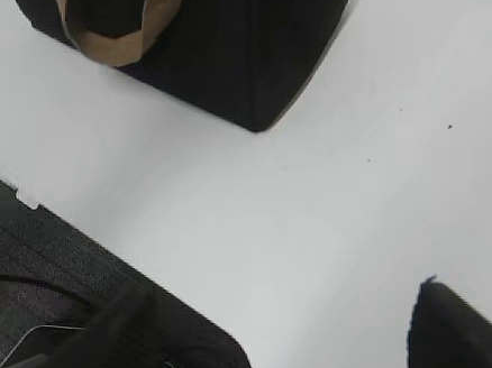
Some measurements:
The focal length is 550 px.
In the pointing direction, the distance still to close between the jaws and the bag located at (240, 48) is 0.294 m.
Centering the tool tip on the bag located at (240, 48) calls for a sideways translation of 0.024 m left.
In the gripper frame, the vertical correction needed to align with the bag located at (240, 48) is 0.021 m up.
